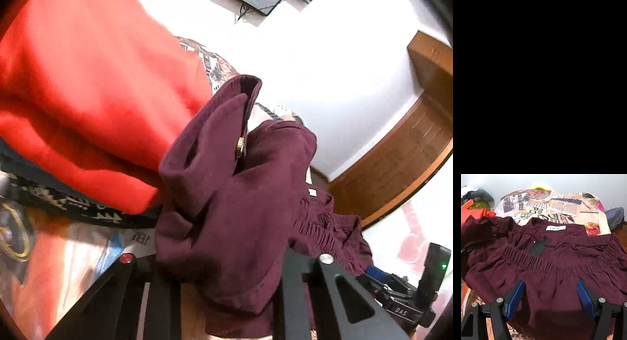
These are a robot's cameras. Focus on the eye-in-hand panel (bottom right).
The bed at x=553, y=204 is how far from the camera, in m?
0.52
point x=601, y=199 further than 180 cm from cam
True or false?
false
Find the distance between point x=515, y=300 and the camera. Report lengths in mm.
81
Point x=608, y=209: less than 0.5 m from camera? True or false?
false
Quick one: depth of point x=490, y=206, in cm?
136
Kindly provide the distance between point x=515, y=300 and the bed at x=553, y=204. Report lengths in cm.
58
